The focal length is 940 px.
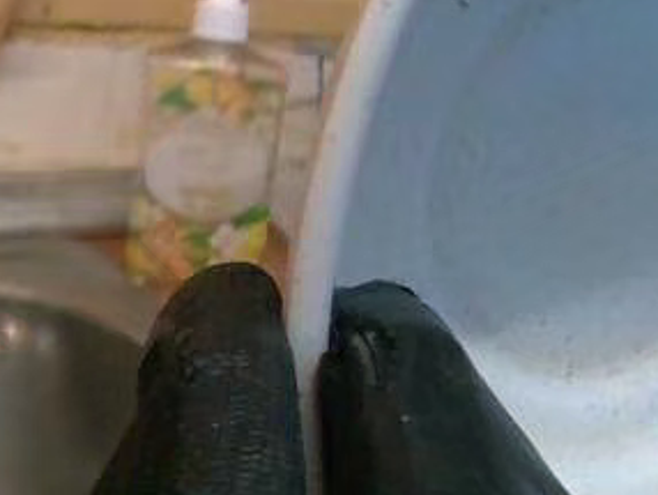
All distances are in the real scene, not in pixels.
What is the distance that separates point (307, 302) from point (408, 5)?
0.026 meters

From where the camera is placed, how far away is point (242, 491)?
6.2 cm

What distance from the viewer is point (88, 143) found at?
0.579m

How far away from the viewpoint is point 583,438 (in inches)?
6.01

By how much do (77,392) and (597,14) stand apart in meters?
0.367

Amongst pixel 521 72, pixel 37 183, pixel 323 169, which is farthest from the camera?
pixel 37 183

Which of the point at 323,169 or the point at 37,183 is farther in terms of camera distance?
the point at 37,183

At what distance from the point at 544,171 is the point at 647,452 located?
53 millimetres

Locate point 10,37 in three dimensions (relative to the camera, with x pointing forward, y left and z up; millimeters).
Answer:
(527, 187, 123)

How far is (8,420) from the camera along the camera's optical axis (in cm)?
45.6

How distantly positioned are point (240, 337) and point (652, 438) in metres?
0.104

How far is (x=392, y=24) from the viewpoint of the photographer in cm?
7.2

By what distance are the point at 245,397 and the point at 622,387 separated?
0.338ft

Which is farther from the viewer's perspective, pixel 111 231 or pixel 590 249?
pixel 111 231

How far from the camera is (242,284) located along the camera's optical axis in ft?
0.282

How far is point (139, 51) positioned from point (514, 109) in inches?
19.24

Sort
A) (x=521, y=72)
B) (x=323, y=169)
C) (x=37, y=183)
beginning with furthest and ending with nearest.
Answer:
(x=37, y=183), (x=521, y=72), (x=323, y=169)

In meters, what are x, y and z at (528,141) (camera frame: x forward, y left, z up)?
(0.134, -0.027, 0.015)

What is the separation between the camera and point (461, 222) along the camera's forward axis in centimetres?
13.1

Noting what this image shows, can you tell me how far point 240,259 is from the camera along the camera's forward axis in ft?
1.668

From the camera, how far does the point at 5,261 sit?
18.87 inches

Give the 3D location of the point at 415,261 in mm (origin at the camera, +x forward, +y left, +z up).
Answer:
(125, -11, -2)
